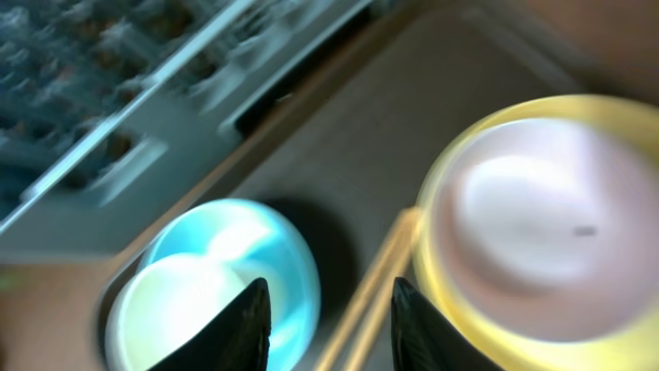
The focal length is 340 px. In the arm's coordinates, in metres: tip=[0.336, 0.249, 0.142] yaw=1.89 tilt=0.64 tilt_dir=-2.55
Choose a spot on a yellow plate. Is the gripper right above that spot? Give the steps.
Yellow plate: at (623, 350)
Spot straight below the gripper: (368, 270)
Error right in the image: about 0.153 m
Error up in the image: about -0.044 m
Image right, in the arm's axes = (cos(yaw), sin(yaw)) = (cos(1.89), sin(1.89)) = (-0.314, 0.949)
Image up, in the arm's axes = (-sin(yaw), cos(yaw)) = (-0.949, -0.314)
Move = error right * image right + error up * image up = 0.153 * (-0.314, 0.949) + (-0.044) * (-0.949, -0.314) = (-0.006, 0.159) m
Goal = tip + move = (0.336, 0.249) + (-0.006, 0.159) = (0.330, 0.408) m
Distance to move = sqrt((-0.006)^2 + 0.159^2) = 0.159 m
Lined up (within 0.02 m)? 0.159 >= 0.02, so no
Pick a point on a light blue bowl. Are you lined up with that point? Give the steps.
Light blue bowl: at (232, 230)
Spot straight below the gripper: (368, 270)
Error right in the image: about -0.095 m
Error up in the image: about 0.028 m
Image right, in the arm's axes = (cos(yaw), sin(yaw)) = (cos(1.89), sin(1.89)) = (-0.314, 0.949)
Image up, in the arm's axes = (-sin(yaw), cos(yaw)) = (-0.949, -0.314)
Move = error right * image right + error up * image up = -0.095 * (-0.314, 0.949) + 0.028 * (-0.949, -0.314) = (0.003, -0.099) m
Goal = tip + move = (0.336, 0.249) + (0.003, -0.099) = (0.339, 0.150) m
Distance to move = sqrt(0.003^2 + (-0.099)^2) = 0.099 m
Lined up (within 0.02 m)? 0.099 >= 0.02, so no
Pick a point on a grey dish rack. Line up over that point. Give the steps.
Grey dish rack: at (69, 225)
Spot straight below the gripper: (368, 270)
Error right in the image: about -0.187 m
Error up in the image: about 0.029 m
Image right, in the arm's axes = (cos(yaw), sin(yaw)) = (cos(1.89), sin(1.89)) = (-0.314, 0.949)
Image up, in the arm's axes = (-sin(yaw), cos(yaw)) = (-0.949, -0.314)
Move = error right * image right + error up * image up = -0.187 * (-0.314, 0.949) + 0.029 * (-0.949, -0.314) = (0.031, -0.187) m
Goal = tip + move = (0.336, 0.249) + (0.031, -0.187) = (0.367, 0.062) m
Distance to move = sqrt(0.031^2 + (-0.187)^2) = 0.190 m
Lined up before the move (within 0.02 m)? 0.190 >= 0.02, so no
